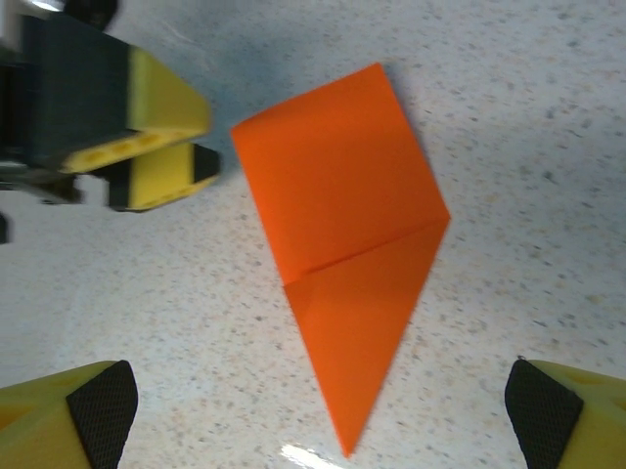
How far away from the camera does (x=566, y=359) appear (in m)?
0.160

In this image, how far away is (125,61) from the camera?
15.2 centimetres

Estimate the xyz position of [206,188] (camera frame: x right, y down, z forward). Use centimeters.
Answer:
(-8.6, -4.0, 30.6)

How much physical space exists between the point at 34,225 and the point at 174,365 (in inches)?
12.65

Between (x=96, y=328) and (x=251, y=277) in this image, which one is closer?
(x=251, y=277)

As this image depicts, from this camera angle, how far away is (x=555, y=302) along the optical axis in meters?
0.166

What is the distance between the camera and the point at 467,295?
0.186 metres

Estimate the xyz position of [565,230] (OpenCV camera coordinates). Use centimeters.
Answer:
(11.2, -0.4, 17.0)

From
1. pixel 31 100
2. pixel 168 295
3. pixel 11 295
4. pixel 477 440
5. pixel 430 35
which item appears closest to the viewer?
pixel 31 100

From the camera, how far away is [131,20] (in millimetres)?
447

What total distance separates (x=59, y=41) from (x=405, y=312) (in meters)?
0.192

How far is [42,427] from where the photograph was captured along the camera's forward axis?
64mm

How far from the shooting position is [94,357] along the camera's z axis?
33.8cm

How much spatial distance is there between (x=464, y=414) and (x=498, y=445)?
0.017 metres

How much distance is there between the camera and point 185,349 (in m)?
0.280

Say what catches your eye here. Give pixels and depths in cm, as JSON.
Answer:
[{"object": "paper", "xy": [341, 221], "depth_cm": 21.5}]

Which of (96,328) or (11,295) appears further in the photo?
(11,295)

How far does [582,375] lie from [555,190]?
122 millimetres
